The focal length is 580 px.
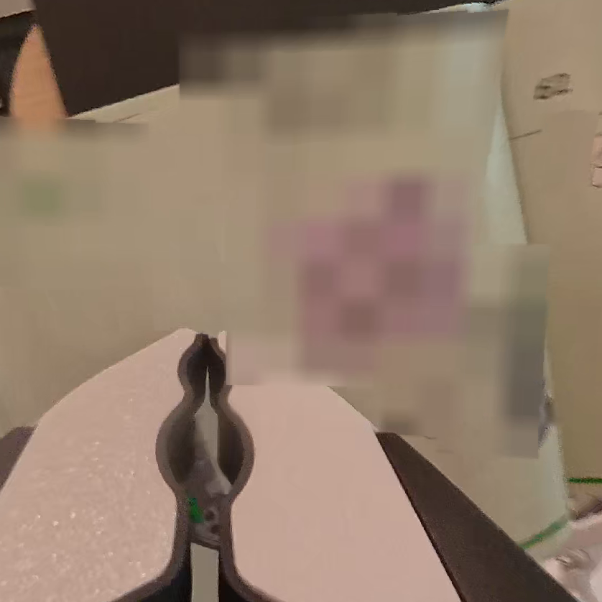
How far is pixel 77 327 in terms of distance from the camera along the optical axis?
174 millimetres

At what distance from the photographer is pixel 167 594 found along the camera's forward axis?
6.3 centimetres

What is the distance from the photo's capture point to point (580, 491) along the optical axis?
22.8cm

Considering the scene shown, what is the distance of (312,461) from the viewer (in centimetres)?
8.8

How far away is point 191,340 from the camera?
116 mm
